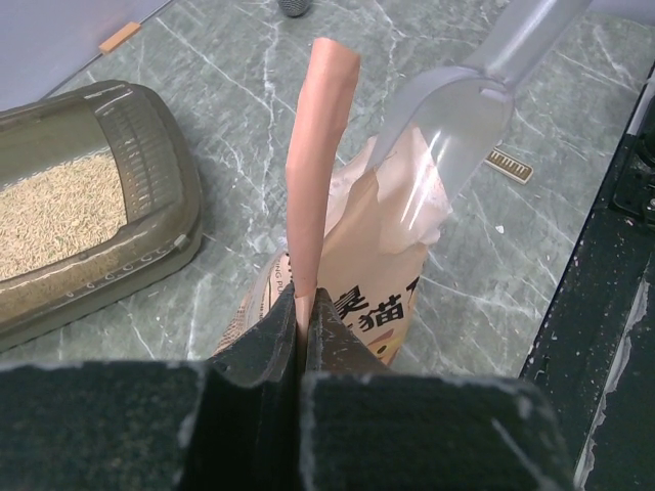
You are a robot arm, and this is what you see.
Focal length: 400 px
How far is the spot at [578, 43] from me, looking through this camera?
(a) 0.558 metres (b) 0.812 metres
a
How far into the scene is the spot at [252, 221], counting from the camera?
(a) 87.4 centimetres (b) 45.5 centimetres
b
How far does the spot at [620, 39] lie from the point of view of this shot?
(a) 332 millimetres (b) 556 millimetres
b
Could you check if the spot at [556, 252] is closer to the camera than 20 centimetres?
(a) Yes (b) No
b
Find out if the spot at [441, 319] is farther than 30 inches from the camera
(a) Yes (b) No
b
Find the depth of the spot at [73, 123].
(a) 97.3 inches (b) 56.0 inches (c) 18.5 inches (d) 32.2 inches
c
